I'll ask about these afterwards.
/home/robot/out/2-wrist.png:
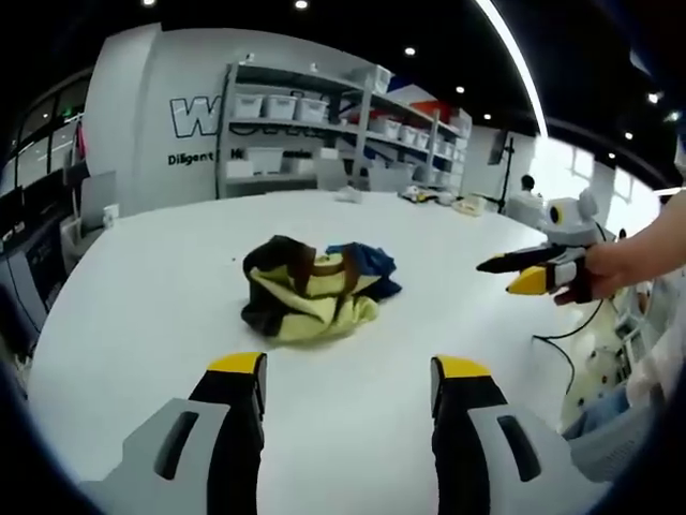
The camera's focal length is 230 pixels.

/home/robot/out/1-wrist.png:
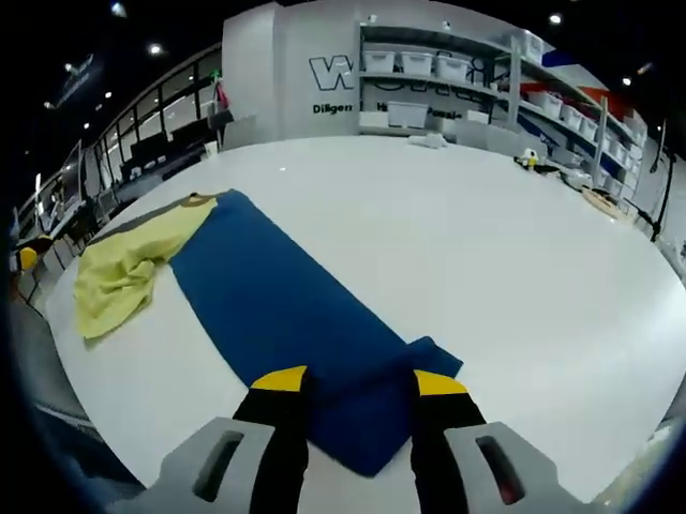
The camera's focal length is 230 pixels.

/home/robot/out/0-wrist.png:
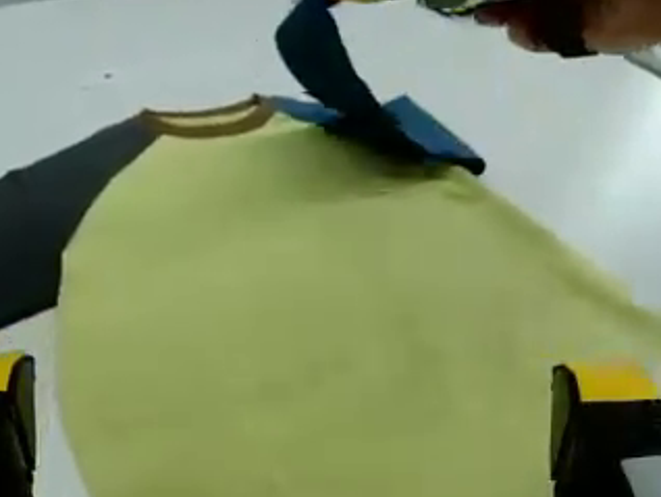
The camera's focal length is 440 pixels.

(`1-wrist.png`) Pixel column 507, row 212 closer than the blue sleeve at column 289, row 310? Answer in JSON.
{"answer": false}
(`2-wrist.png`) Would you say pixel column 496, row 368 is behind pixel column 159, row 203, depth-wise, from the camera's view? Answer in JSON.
{"answer": false}
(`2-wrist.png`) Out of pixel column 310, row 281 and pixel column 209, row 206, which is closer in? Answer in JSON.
{"answer": "pixel column 310, row 281"}
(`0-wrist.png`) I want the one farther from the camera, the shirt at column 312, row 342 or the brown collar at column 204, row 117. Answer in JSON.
{"answer": "brown collar"}
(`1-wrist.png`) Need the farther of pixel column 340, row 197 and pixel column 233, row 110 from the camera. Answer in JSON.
{"answer": "pixel column 233, row 110"}
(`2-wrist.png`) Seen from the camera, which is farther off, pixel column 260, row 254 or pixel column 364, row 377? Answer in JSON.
{"answer": "pixel column 260, row 254"}
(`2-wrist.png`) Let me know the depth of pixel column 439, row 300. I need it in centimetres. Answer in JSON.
{"answer_cm": 38.1}
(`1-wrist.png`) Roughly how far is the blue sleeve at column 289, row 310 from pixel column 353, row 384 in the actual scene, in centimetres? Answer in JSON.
{"answer_cm": 7.3}
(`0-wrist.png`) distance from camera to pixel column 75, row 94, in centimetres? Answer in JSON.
{"answer_cm": 39.1}
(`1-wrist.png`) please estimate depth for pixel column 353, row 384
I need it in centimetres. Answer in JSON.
{"answer_cm": 11.5}
